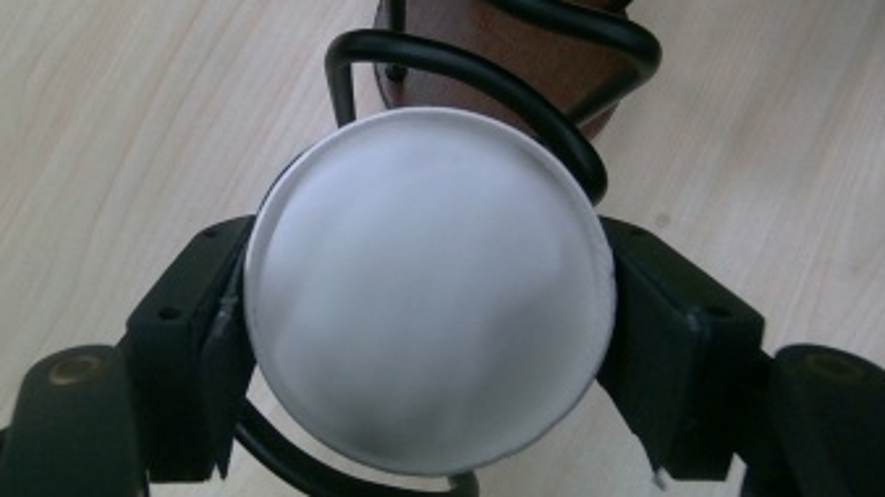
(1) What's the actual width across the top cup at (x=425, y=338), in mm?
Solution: Approx. 54 millimetres
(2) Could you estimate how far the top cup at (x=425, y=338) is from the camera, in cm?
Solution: Approx. 8.3 centimetres
